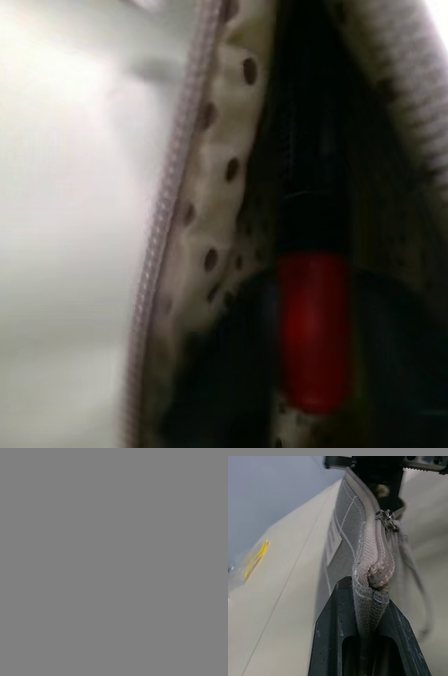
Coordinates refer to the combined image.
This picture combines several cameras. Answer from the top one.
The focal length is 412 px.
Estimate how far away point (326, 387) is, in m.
0.088
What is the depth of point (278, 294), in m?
0.088
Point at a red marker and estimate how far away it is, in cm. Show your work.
Position in the image: (308, 343)
Endpoints: (280, 207), (348, 207)
Size in the image = 348 - 280 = 68 px
Actual size ≈ 1.5 cm
Distance = focal length × actual size / size in the image = 412 × 1.5 / 68 = 9.1 cm
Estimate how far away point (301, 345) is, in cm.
8.9
